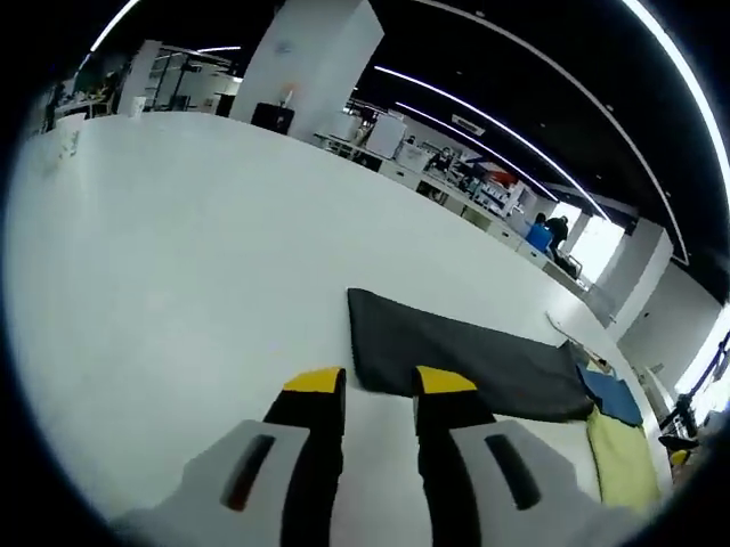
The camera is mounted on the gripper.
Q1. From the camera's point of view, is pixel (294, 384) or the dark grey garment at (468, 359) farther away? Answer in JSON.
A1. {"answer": "dark grey garment at (468, 359)"}

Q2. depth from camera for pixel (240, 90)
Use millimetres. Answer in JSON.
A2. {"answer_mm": 1699}

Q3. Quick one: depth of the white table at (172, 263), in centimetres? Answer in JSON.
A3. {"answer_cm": 12.2}

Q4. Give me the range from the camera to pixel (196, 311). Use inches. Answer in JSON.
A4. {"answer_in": 4.2}

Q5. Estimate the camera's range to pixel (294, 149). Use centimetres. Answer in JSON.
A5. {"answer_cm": 65.7}

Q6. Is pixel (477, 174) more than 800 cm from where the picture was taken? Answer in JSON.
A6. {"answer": false}

